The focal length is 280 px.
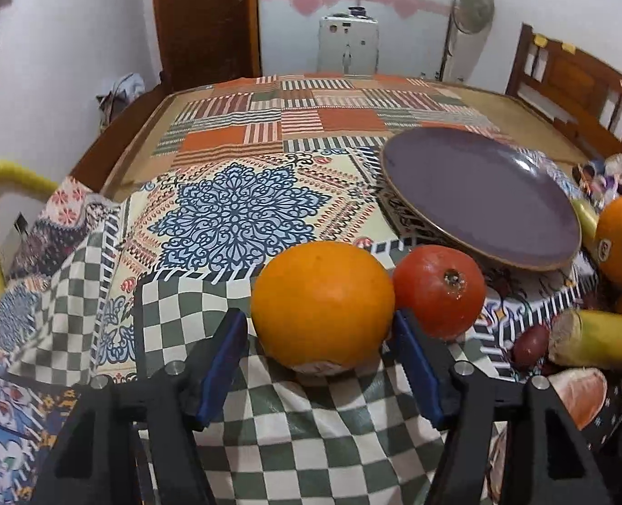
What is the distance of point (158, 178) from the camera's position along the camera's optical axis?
9.67 inches

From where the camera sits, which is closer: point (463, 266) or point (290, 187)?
point (463, 266)

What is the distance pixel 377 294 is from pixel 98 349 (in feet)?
0.563

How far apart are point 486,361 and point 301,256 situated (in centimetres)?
11.5

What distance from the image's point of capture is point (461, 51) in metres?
1.412

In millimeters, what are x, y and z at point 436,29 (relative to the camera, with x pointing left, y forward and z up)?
(-946, 1459, 1696)

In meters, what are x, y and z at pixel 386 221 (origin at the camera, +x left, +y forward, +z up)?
(-0.055, 0.197, 0.022)

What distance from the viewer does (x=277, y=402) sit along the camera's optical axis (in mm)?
113

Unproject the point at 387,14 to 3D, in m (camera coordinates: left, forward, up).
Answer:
(-0.533, 1.393, 1.691)

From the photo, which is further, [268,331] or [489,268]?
[489,268]

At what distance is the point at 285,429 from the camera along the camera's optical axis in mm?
106

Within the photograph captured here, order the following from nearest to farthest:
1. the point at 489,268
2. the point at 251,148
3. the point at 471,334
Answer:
the point at 471,334 < the point at 489,268 < the point at 251,148

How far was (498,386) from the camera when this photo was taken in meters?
0.064

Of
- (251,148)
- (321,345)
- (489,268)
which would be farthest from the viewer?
(251,148)

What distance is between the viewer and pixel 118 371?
0.122 metres

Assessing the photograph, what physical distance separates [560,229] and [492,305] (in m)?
0.114

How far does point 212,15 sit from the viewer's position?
1634mm

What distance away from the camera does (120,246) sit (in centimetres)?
19.6

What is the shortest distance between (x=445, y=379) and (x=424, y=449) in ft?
0.203

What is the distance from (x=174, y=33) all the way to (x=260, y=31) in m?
0.994

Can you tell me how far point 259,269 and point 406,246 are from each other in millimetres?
98

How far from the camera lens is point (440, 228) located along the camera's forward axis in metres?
0.155

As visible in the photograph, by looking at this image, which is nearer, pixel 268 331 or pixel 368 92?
pixel 268 331
